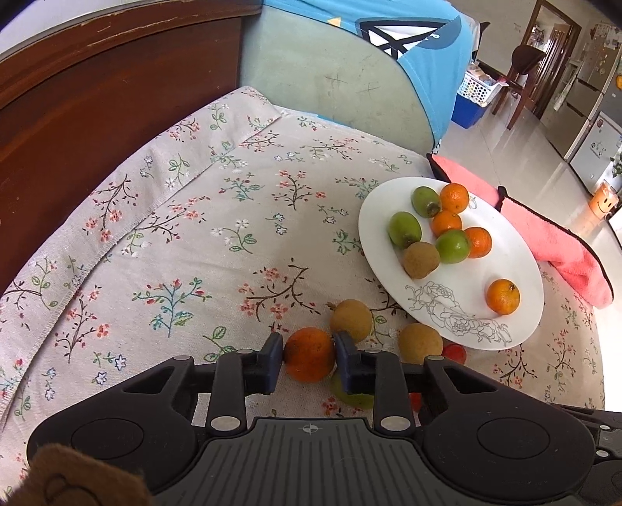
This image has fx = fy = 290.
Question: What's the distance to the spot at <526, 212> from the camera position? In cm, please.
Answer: ~28.8 centimeters.

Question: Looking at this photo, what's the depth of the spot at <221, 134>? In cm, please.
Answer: ~29.3 centimeters.

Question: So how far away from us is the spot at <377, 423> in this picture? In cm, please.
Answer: ~6.3 centimeters.

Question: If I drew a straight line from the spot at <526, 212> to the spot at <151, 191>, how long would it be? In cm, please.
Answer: ~41.8 centimeters.

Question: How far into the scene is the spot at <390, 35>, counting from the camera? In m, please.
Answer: ~0.267 meters.

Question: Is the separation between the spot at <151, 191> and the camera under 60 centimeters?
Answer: Yes.

